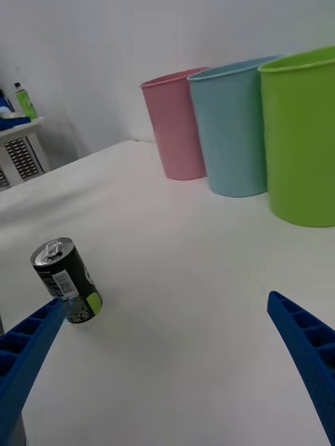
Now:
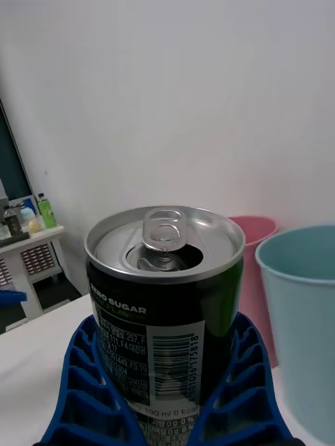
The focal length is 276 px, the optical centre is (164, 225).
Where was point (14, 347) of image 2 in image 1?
[20, 192]
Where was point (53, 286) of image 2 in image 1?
hidden
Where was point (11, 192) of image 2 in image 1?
out of view
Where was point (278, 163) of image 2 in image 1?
[215, 15]
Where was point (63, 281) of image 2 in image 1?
hidden
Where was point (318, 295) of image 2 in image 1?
[215, 86]
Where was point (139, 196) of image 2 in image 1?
[112, 72]
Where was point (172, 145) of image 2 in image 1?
[137, 10]
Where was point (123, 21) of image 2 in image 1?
out of view
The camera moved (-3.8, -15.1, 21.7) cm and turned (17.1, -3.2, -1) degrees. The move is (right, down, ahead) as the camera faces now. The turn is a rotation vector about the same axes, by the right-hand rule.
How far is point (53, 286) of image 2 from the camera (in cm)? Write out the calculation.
Same point in image 1: hidden, so can't triangulate
Depth by eye ≈ 325.5 cm
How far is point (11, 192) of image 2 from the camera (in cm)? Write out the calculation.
Same point in image 1: out of view, so can't triangulate
Depth by eye ≈ 318.9 cm
